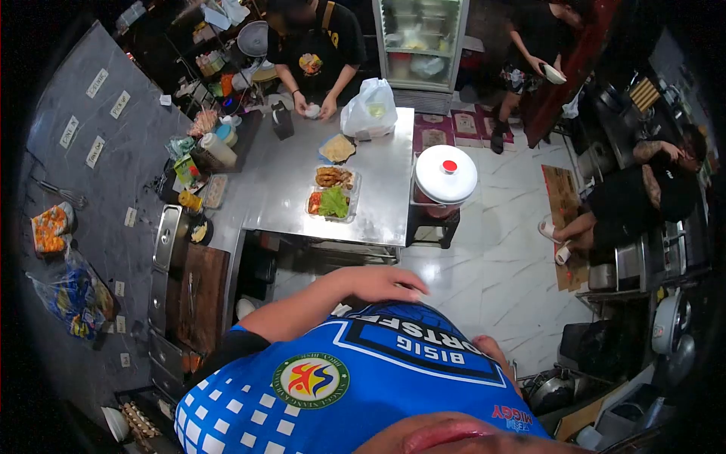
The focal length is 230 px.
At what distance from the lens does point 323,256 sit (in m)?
1.63

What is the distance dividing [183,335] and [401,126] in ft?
4.52

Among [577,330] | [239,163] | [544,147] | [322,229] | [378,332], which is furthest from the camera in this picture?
[544,147]

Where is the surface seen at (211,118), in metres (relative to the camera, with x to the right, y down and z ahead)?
(-0.854, -0.572, 0.918)

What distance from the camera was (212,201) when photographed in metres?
0.94

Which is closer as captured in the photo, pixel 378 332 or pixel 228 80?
pixel 378 332

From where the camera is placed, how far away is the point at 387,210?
34.13 inches

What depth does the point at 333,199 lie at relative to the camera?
2.673 feet

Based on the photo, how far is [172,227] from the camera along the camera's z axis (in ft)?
2.53

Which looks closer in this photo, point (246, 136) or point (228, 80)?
point (246, 136)

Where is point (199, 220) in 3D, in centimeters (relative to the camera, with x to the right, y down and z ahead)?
(-83.2, -2.7, 89.6)

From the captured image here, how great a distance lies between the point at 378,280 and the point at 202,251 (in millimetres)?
898

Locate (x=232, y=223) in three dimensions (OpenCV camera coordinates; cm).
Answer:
(-62.6, -1.1, 90.6)

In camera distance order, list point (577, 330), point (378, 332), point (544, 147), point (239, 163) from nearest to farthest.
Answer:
1. point (378, 332)
2. point (239, 163)
3. point (577, 330)
4. point (544, 147)

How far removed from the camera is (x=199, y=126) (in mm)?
901

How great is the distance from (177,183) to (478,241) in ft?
6.36

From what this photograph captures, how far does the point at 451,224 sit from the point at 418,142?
0.98m

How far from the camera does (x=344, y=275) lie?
44.0cm

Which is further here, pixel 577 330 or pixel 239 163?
pixel 577 330

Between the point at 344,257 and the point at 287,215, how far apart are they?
82.7 centimetres

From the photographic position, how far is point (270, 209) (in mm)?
904

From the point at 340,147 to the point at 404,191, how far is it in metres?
0.33

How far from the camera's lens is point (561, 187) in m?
1.60
